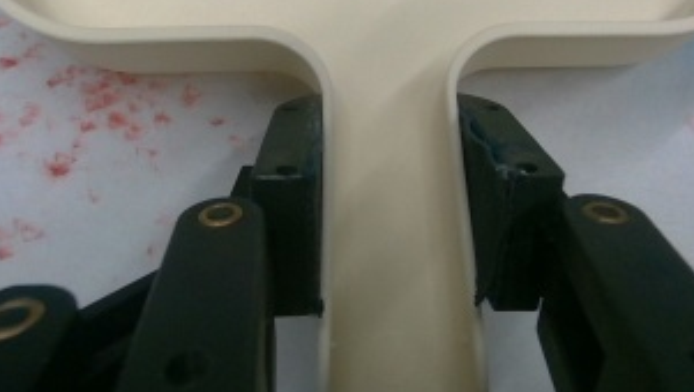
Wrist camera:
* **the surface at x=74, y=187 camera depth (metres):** 0.12
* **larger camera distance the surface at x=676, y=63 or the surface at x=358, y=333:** surface at x=676, y=63
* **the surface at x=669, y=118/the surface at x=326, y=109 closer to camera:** surface at x=326, y=109
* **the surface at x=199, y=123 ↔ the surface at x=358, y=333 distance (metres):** 0.06
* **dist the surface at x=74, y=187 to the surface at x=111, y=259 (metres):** 0.02
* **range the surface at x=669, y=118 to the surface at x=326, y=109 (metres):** 0.09
